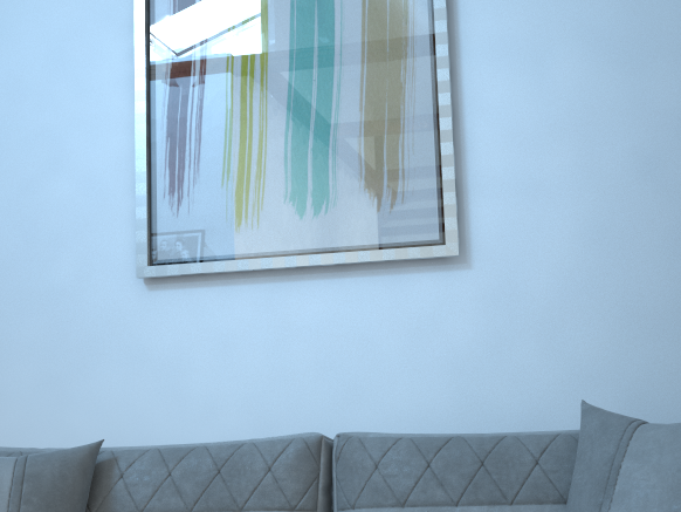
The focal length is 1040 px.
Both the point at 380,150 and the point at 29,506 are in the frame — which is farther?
the point at 380,150

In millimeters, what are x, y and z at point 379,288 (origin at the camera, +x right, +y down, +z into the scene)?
(113, 94, 2969)

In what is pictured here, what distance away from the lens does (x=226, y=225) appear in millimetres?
3073

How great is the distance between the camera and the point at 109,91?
10.7 feet

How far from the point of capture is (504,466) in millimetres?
2197

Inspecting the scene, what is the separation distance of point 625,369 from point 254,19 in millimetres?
1492

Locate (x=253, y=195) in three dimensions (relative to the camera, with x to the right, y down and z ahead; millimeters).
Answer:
(-255, -179, 3064)

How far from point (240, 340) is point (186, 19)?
3.26 ft

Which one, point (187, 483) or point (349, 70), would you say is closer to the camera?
point (187, 483)

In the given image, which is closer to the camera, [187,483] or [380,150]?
[187,483]

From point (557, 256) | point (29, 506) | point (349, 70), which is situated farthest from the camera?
point (349, 70)

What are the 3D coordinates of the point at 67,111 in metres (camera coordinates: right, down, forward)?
(-0.85, -0.45, 3.29)

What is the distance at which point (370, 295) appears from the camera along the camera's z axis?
2.97 metres

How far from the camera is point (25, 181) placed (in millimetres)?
3288

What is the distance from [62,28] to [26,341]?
0.99m

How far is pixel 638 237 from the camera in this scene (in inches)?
111

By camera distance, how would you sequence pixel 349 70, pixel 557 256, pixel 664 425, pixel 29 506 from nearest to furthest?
pixel 664 425 → pixel 29 506 → pixel 557 256 → pixel 349 70

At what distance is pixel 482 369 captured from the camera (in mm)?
2868

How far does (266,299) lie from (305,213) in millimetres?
276

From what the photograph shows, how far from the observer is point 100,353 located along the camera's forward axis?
3150mm

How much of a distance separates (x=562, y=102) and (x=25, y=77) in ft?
5.52

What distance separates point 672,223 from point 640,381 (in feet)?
1.44

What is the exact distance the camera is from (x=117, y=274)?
10.4 feet
